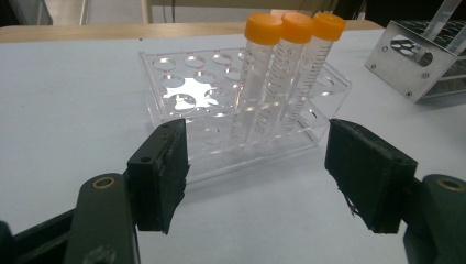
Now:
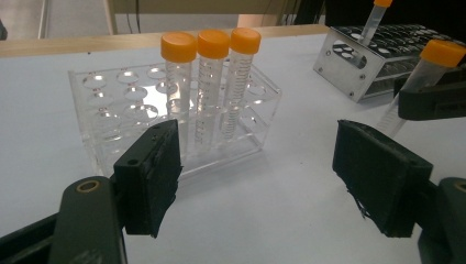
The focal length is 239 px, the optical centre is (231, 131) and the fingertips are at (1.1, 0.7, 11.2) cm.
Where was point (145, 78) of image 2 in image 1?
[211, 63]
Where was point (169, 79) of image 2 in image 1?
[248, 63]
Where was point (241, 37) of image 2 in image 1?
[324, 22]
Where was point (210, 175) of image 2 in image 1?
[266, 167]
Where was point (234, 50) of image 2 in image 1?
[316, 35]
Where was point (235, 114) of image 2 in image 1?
[301, 106]
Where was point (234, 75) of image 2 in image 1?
[309, 63]
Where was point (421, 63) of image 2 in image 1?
out of view
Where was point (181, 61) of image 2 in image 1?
[267, 43]
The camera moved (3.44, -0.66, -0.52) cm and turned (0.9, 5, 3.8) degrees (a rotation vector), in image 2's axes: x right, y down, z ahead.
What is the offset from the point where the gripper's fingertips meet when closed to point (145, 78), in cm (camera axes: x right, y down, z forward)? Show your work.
In image 1: (211, 63)
Lens distortion: small
Corrected for the turn = (211, 63) rotated by (-0.9, -5, -3.8) degrees = (186, 68)
Parallax in x = 186 - 145 = 41 px
Pixels from centre = 186 - 231 = -45 px
Depth = (focal length * move right - pixels from centre * move ahead) / parallax = (239 * 3.44 - (-45) * (-0.52)) / 41 = (822.16 - 23.4) / 41 = 798.76 / 41 = 19.5 cm
Right of the camera = (x - centre x) * depth / focal length = (145 - 231) * 19.5 / 239 = -7.0 cm
Down from the camera = (y - centre y) * depth / focal length = (78 - 131) * 19.5 / 239 = -4.3 cm
From the fingertips = (right, down, depth) - fingertips = (-7.0, -4.3, 19.5) - (1.1, 0.7, 11.2) = (-8.1, -5.0, 8.3) cm
Between the fingers? no
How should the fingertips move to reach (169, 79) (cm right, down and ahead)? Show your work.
In image 1: (248, 63)
Lens distortion: small
Corrected for the turn = (248, 63) rotated by (-0.9, -5, -3.8) degrees = (223, 67)
Parallax in x = 223 - 169 = 54 px
Pixels from centre = 223 - 231 = -8 px
Depth = (focal length * move right - pixels from centre * move ahead) / parallax = (239 * 3.44 - (-8) * (-0.52)) / 54 = (822.16 - 4.16) / 54 = 818 / 54 = 15.1 cm
Right of the camera = (x - centre x) * depth / focal length = (169 - 231) * 15.1 / 239 = -3.9 cm
Down from the camera = (y - centre y) * depth / focal length = (79 - 131) * 15.1 / 239 = -3.3 cm
From the fingertips = (right, down, depth) - fingertips = (-3.9, -3.3, 15.1) - (1.1, 0.7, 11.2) = (-5.0, -4.0, 3.9) cm
Between the fingers? no
